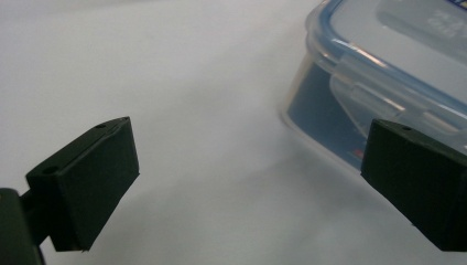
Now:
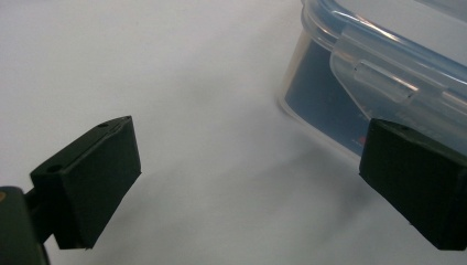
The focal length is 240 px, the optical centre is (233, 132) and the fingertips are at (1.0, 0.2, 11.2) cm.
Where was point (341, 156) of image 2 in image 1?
[337, 167]
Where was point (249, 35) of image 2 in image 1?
[255, 53]
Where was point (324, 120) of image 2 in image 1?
[322, 133]
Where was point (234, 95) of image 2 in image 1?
[239, 106]
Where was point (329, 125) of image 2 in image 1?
[327, 137]
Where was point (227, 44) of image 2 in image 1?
[234, 60]
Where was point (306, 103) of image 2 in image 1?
[307, 116]
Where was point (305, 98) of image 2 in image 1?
[306, 112]
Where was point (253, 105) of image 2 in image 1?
[257, 116]
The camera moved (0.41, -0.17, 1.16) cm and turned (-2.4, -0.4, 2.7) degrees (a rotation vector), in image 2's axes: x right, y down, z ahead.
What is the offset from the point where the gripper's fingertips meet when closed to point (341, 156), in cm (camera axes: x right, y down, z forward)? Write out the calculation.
Match in image 1: (337, 167)
Lens distortion: small
Corrected for the turn = (337, 167) rotated by (2.4, 0.4, -2.7) degrees = (340, 152)
Disparity in y = 152 - 156 = -4 px, too small to triangulate
Depth by eye ≈ 12.8 cm
Right of the camera = (x - centre x) * depth / focal length = (341 - 233) * 12.8 / 240 = 5.8 cm
Down from the camera = (y - centre y) * depth / focal length = (156 - 132) * 12.8 / 240 = 1.3 cm
From the fingertips = (right, down, depth) - fingertips = (5.8, 1.3, 12.8) - (1.0, 0.2, 11.2) = (4.8, 1.1, 1.6) cm
Between the fingers? maybe
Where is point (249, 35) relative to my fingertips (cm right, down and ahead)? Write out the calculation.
Match in image 1: (255, 53)
Lens distortion: small
Corrected for the turn = (255, 53) rotated by (2.4, 0.4, -2.7) degrees = (253, 41)
Disparity in y = 41 - 35 = 6 px, too small to triangulate
Depth by eye ≈ 16.5 cm
Right of the camera = (x - centre x) * depth / focal length = (249 - 233) * 16.5 / 240 = 1.1 cm
Down from the camera = (y - centre y) * depth / focal length = (35 - 132) * 16.5 / 240 = -6.7 cm
From the fingertips = (right, down, depth) - fingertips = (1.1, -6.7, 16.5) - (1.0, 0.2, 11.2) = (0.1, -6.9, 5.3) cm
Between the fingers? no
